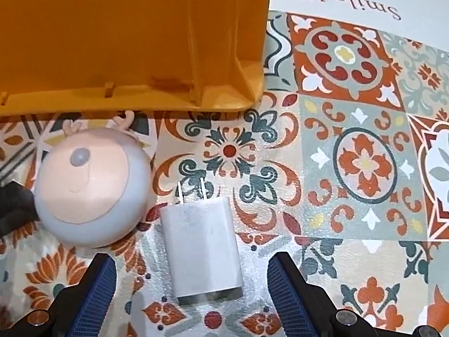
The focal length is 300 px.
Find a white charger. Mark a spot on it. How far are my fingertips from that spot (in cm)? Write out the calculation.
Where the fingertips would meet: at (193, 265), depth ≈ 12.9 cm
White charger: at (201, 247), depth ≈ 14.3 cm
Forward = object depth − fingertip depth = 14.3 − 12.9 = 1.4 cm
Right of the fingertips ≈ 0.4 cm
Down from the fingertips ≈ -0.5 cm
Straight-line distance = √(forward² + right² + down²) = √(1.4² + 0.4² + (-0.5)²) = 1.5 cm
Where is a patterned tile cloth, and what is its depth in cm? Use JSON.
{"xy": [415, 182], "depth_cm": 16.6}
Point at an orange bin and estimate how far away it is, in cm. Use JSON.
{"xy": [4, 29], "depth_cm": 12.9}
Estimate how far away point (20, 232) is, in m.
0.176
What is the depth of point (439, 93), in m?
0.192
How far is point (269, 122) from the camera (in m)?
0.190
